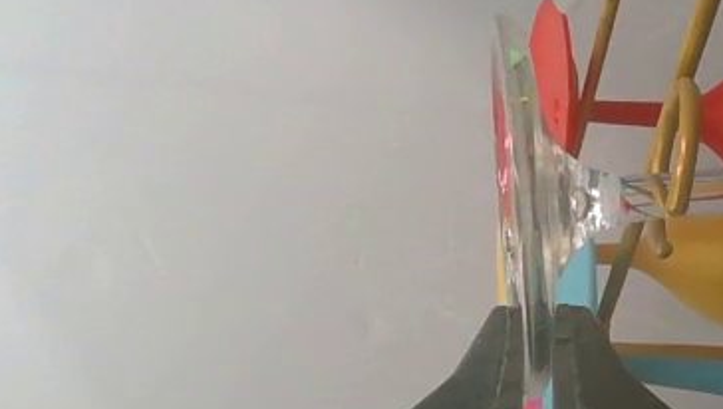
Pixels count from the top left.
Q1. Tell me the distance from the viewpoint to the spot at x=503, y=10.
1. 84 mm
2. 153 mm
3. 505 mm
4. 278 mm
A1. 3

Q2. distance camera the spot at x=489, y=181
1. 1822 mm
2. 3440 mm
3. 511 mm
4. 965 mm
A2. 3

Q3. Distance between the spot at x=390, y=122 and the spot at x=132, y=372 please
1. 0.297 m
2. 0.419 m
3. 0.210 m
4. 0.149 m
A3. 3

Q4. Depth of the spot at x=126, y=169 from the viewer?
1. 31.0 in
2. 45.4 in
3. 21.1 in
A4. 3

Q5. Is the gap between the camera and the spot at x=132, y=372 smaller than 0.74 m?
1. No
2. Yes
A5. 2

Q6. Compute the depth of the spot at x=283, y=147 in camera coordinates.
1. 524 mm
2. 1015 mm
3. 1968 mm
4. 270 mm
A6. 1

